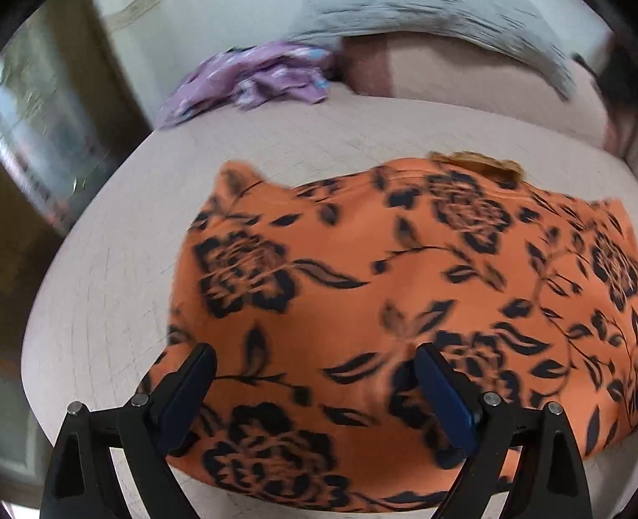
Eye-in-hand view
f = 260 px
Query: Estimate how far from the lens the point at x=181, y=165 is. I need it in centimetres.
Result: 35.4 centimetres
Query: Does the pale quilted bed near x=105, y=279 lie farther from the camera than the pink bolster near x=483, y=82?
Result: no
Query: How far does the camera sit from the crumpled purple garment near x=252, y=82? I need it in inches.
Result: 15.5 inches
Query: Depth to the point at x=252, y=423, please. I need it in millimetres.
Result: 111 millimetres
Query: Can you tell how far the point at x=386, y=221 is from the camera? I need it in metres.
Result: 0.181 metres
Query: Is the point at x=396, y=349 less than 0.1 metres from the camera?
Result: no
